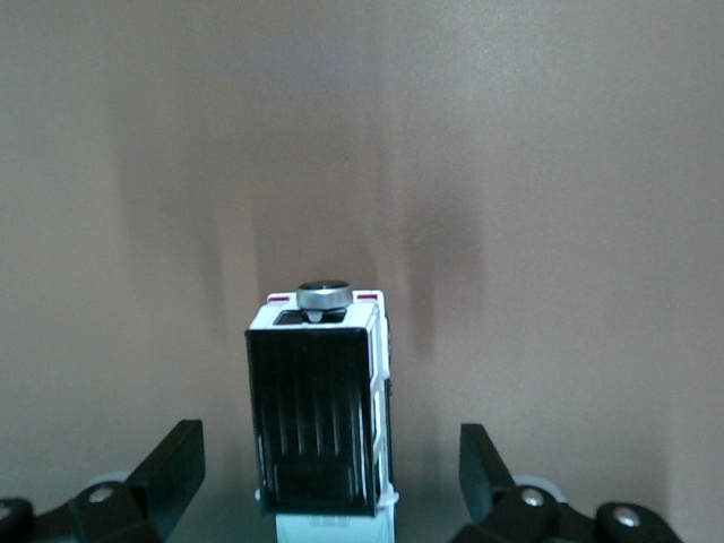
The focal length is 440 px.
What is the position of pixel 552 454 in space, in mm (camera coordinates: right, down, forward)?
(85, 81, 196)

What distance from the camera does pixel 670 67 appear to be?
0.17m

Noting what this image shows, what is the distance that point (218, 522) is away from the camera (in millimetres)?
214

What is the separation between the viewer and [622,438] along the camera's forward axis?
0.630 feet

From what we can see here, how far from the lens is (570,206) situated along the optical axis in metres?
0.18

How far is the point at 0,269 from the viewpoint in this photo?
8.16 inches

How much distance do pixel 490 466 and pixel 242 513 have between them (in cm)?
14.8

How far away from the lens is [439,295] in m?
0.19

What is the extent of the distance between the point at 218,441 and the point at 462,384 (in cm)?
11.8

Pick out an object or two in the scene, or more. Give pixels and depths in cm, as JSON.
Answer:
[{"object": "jeep toy", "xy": [322, 407], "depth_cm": 13.5}, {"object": "small round silver knob", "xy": [325, 298], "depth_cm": 14.3}]

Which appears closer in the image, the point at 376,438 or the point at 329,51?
the point at 376,438

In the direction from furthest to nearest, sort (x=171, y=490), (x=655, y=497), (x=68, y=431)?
(x=68, y=431)
(x=655, y=497)
(x=171, y=490)

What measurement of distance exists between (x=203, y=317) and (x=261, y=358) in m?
0.08

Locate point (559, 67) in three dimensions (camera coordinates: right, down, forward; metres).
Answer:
(0.079, -0.083, 0.175)

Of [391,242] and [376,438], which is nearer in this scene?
[376,438]

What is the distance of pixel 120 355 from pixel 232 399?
0.06m

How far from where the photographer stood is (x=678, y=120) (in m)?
0.17

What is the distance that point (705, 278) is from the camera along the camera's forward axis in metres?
0.18
